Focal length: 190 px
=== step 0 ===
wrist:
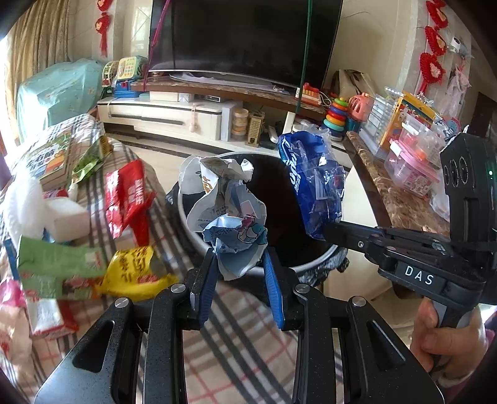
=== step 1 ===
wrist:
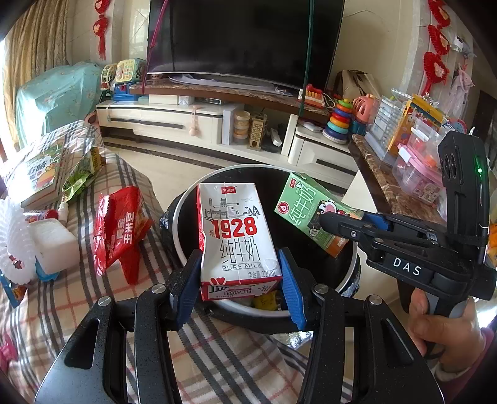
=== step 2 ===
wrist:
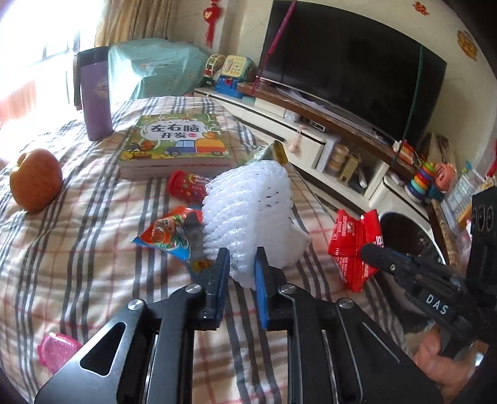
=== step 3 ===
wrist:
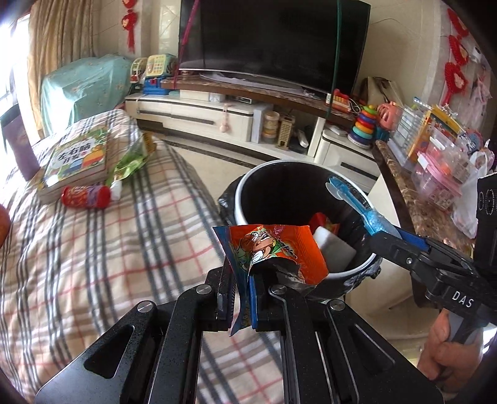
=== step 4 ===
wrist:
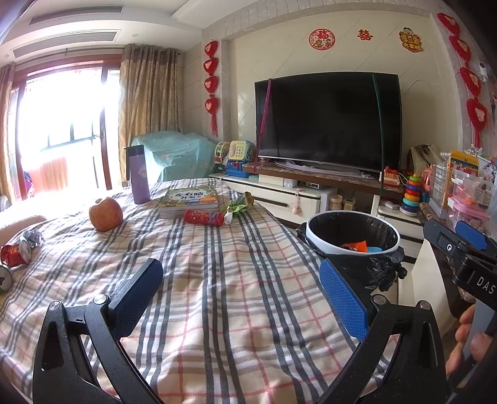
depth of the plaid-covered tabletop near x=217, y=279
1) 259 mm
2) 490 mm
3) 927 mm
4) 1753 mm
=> 1)
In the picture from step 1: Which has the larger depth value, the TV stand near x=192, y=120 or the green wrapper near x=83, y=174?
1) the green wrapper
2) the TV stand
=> 2)
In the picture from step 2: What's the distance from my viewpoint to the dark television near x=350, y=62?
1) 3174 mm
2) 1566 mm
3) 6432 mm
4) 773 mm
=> 4)
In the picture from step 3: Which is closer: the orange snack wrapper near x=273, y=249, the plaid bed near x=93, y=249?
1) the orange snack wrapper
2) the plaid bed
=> 1)
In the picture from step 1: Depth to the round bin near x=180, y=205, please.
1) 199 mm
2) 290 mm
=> 1)
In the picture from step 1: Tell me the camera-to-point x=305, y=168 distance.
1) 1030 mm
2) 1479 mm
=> 1)
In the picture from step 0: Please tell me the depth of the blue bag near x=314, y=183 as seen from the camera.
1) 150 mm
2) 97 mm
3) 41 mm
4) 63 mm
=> 1)
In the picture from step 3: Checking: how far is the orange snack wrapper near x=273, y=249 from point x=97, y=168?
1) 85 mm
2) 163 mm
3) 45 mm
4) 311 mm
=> 4)
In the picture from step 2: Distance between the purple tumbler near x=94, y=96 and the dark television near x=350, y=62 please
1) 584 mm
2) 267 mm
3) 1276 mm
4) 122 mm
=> 3)
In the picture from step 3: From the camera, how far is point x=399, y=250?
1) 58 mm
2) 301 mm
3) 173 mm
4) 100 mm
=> 4)
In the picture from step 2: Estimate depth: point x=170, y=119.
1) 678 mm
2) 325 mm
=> 2)
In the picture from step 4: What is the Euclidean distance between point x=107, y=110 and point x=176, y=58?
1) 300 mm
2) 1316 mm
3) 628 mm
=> 2)
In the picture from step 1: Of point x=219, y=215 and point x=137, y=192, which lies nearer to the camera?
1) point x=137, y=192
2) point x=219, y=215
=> 2)
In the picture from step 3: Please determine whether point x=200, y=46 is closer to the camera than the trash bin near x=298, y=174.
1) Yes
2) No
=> 2)
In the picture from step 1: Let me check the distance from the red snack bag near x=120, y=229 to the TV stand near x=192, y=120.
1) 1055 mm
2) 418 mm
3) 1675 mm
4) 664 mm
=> 1)
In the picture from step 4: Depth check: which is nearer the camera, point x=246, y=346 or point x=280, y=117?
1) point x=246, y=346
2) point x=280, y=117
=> 1)
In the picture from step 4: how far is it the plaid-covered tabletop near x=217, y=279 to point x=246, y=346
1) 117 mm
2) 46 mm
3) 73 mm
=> 1)
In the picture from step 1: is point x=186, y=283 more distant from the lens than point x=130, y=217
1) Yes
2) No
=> 2)
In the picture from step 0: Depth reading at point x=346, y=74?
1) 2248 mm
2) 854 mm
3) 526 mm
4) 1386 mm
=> 2)
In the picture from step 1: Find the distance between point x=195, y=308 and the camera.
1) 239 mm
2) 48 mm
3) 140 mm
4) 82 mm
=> 3)
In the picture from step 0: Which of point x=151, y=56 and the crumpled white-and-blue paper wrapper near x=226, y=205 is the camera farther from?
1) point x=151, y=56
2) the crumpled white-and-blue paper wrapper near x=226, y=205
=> 1)
